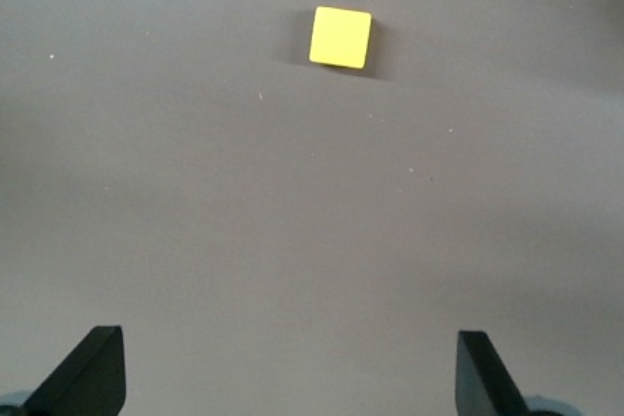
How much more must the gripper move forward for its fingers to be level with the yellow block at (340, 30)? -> ~36.3 centimeters.
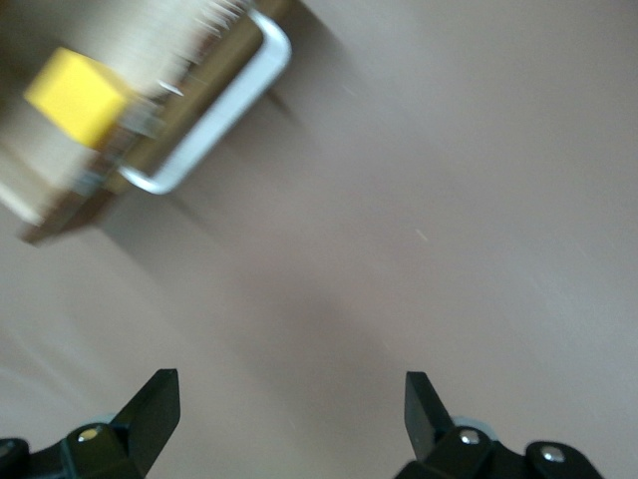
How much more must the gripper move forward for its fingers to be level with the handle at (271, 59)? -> ~17.0 centimeters.
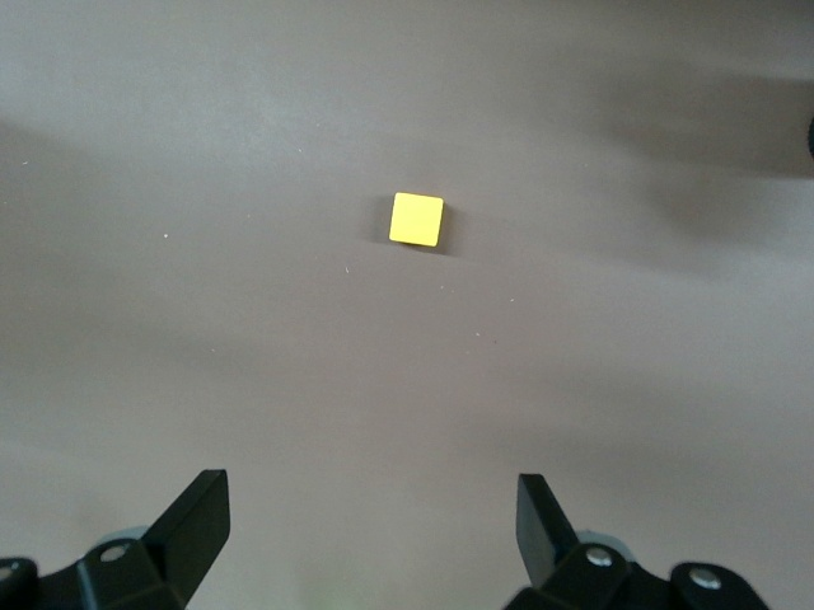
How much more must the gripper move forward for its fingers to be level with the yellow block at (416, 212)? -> ~36.3 centimeters.
